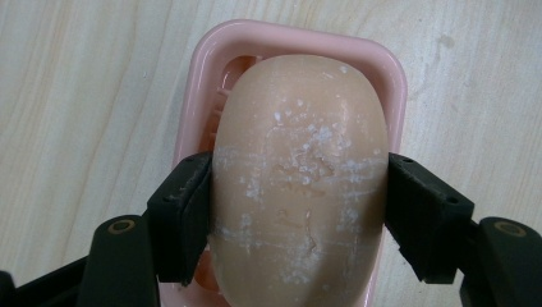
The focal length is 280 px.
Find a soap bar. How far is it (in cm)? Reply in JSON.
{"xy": [299, 156], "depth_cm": 7.5}
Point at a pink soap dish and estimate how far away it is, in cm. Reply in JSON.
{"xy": [243, 41], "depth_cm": 11.3}
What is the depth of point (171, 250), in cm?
6.8
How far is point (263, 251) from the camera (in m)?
0.075
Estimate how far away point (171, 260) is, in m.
0.069
